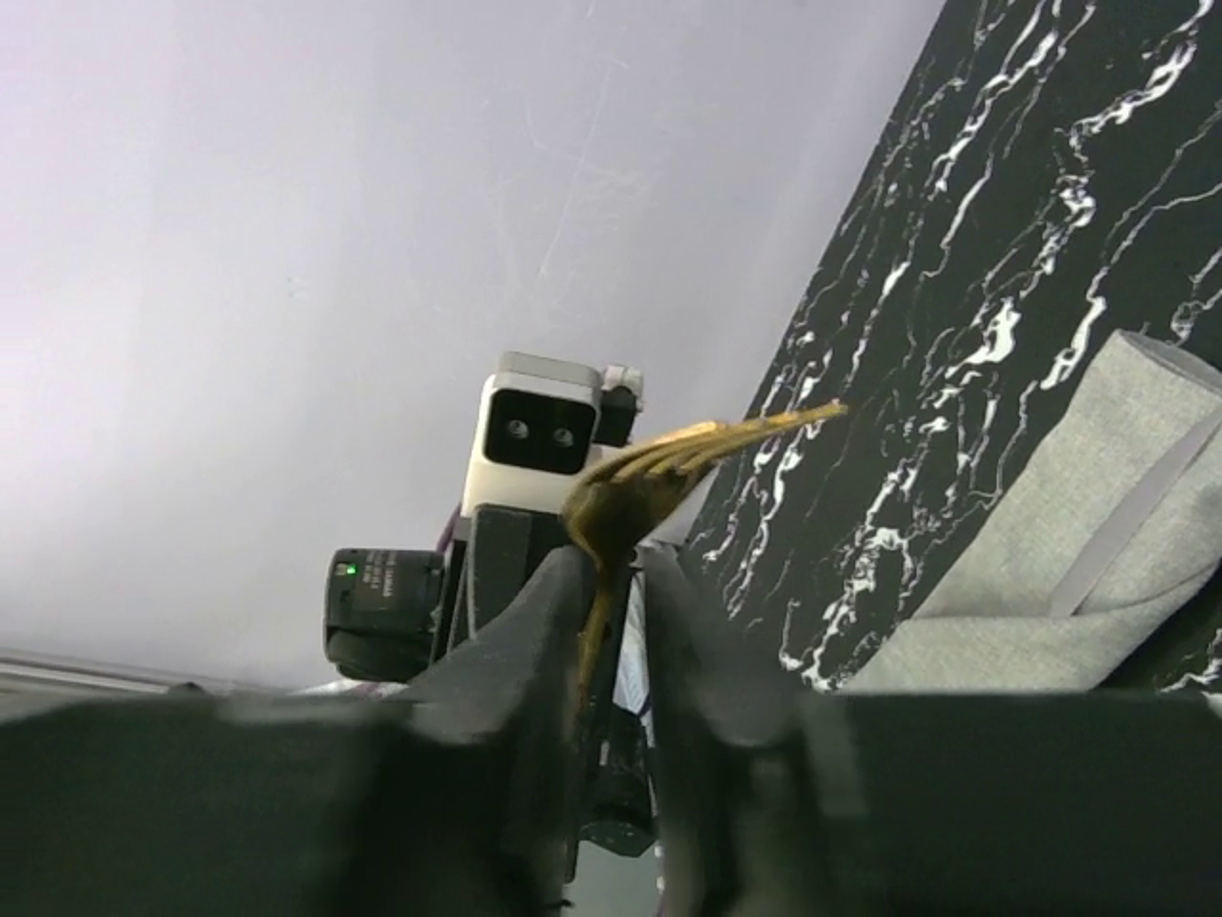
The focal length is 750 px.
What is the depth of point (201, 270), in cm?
61.4
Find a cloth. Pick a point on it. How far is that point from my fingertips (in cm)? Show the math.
Where the fingertips would meet: at (609, 564), depth ~ 14.9 cm
Cloth: at (1100, 539), depth ~ 32.5 cm
Forward = object depth - fingertip depth = 32.5 - 14.9 = 17.6 cm
Right of the fingertips ~ 21.3 cm
Down from the fingertips ~ 1.3 cm
Straight-line distance = sqrt(forward**2 + right**2 + down**2) = sqrt(17.6**2 + 21.3**2 + 1.3**2) = 27.7 cm
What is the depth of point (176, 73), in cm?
54.9
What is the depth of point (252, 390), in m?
0.666
